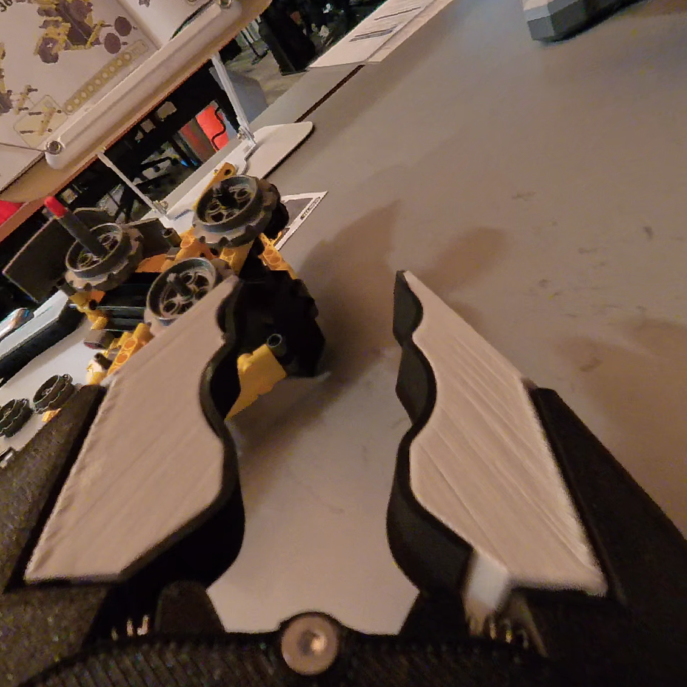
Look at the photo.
Tell me the distance between the camera and point x=67, y=147.
~39.3 centimetres
Depth-wise, which is further back, point x=360, y=84 or point x=302, y=479?
Point x=360, y=84
Depth of point x=598, y=179 from the viewer?
~23.6 centimetres
How far does point x=56, y=63 lie from the point of view of this shot?
~38.9 centimetres
